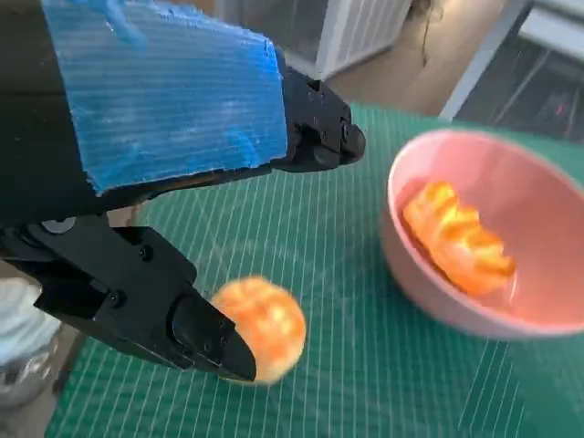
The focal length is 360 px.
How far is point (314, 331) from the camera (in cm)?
30.1
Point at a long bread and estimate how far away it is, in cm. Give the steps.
Pixel: (457, 239)
Edge pixels: (418, 192), (498, 287)
Span in pixels = √((498 − 418)² + (287 − 192)²) = 124 px
True span ≈ 10.4 cm
Depth = focal length × true span / span in pixels = 360 × 10.4 / 124 = 30.2 cm
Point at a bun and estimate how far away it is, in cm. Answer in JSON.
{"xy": [265, 327], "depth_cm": 24.8}
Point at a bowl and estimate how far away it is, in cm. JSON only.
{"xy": [538, 233], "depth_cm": 33.3}
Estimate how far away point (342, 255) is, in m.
0.347
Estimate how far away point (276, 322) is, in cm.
25.2
